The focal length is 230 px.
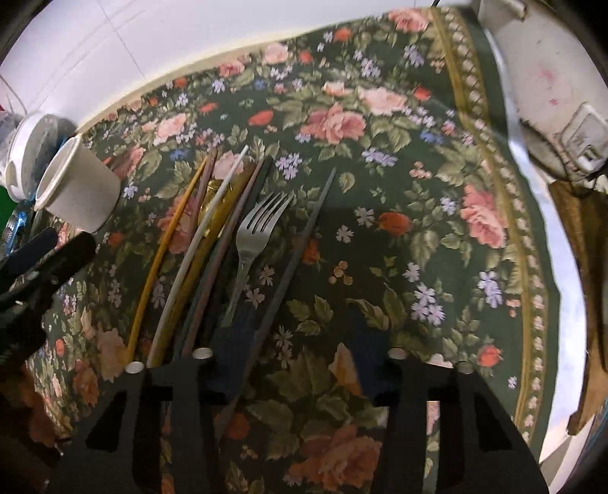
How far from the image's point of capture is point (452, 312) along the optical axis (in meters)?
0.13

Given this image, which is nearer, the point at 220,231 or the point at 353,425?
the point at 353,425

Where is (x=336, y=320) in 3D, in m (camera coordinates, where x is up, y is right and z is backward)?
(-0.042, 0.024, -0.137)

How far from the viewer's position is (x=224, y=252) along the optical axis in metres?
0.16

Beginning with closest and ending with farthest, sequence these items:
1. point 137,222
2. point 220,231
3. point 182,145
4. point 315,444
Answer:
point 315,444 → point 220,231 → point 137,222 → point 182,145

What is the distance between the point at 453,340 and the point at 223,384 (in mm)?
143

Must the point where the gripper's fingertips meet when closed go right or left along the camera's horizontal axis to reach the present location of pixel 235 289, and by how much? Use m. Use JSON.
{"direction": "left", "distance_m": 0.043}

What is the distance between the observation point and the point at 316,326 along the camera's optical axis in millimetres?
137

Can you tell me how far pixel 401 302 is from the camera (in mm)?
136

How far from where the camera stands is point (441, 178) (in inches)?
6.42

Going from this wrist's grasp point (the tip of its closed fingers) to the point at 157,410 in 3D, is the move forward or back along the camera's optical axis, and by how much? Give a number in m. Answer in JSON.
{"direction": "back", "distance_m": 0.074}

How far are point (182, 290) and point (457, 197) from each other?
23.0 centimetres

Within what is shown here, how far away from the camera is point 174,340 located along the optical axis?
0.15m

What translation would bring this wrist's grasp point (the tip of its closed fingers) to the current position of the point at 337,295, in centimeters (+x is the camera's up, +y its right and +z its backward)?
(0.9, 2.4, -1.2)

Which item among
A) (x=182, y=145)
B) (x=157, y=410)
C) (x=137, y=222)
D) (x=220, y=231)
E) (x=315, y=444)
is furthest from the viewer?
(x=182, y=145)

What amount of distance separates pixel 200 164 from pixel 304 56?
0.691 ft

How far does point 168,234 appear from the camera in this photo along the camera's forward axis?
0.595 ft

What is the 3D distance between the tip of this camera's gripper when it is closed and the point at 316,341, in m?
0.02

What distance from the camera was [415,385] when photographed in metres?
0.06

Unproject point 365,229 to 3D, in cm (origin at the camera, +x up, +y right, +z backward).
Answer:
(1.5, 4.6, -15.1)

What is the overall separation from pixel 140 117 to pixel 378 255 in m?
0.41

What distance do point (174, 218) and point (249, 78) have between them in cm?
22.0

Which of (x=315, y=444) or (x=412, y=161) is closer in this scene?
(x=315, y=444)

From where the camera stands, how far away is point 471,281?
5.31 inches

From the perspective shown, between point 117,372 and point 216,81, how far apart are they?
0.38 m

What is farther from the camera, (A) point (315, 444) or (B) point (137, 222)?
(B) point (137, 222)

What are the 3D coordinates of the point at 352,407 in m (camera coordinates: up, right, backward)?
(-0.098, 0.034, -0.120)
